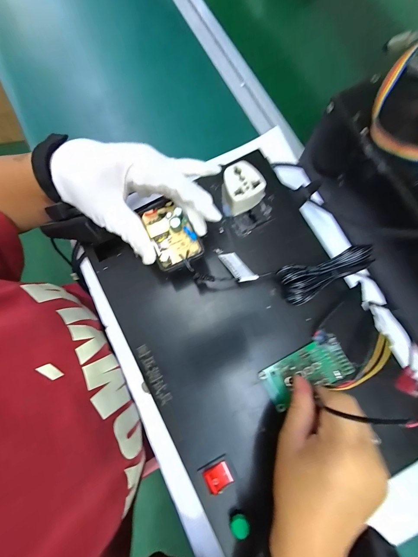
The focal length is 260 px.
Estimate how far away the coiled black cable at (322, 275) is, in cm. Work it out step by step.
Edges: (280, 288), (375, 259)
Actual size ≈ 9.5 cm
Apparent size = sqrt((375 - 280)^2 + (288 - 259)^2) = 99 px
Depth = focal length * actual size / apparent size = 260 * 9.5 / 99 = 24.9 cm
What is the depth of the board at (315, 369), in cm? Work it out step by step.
Edges: (269, 396), (342, 349)
Actual size ≈ 8.1 cm
Apparent size = sqrt((342 - 269)^2 + (396 - 349)^2) = 87 px
Depth = focal length * actual size / apparent size = 260 * 8.1 / 87 = 24.2 cm
